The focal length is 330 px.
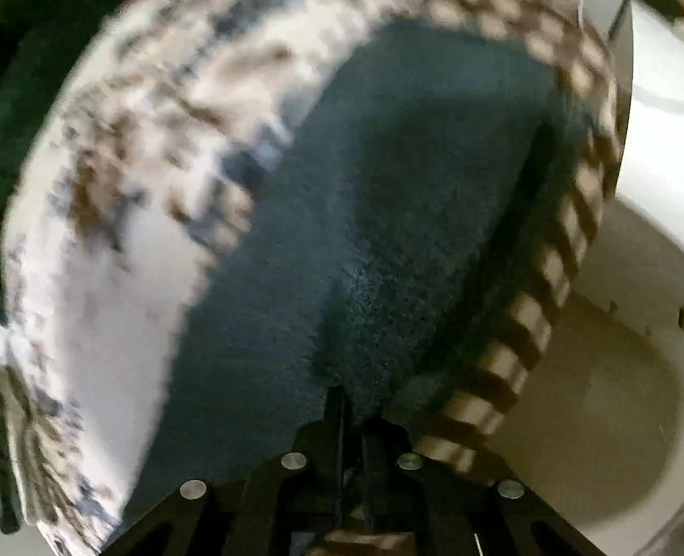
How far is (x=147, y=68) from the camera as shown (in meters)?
0.280

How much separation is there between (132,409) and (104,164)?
0.270 meters

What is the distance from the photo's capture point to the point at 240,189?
209 mm

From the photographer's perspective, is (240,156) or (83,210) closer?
(240,156)

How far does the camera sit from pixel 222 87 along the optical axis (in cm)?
22.6

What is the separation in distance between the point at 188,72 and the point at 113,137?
0.412 ft

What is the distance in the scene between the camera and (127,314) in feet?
0.834

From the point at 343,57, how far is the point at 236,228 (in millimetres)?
138

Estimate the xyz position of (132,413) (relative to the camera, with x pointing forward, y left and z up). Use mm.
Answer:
(257, 212, -129)

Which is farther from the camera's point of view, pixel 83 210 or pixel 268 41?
pixel 83 210

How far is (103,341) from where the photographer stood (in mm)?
273

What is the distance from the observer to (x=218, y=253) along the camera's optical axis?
0.212 meters

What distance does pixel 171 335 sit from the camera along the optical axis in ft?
0.753

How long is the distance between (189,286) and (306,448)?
17.7cm

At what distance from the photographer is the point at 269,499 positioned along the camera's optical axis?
0.190 feet

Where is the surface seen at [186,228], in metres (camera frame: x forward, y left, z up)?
(0.224, 0.116, 0.038)

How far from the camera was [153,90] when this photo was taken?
26.6 centimetres

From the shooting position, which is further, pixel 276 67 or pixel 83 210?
pixel 83 210

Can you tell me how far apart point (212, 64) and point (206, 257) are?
0.608 feet

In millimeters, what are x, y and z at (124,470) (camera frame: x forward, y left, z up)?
(274, 263, -220)

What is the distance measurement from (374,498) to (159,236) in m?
0.249
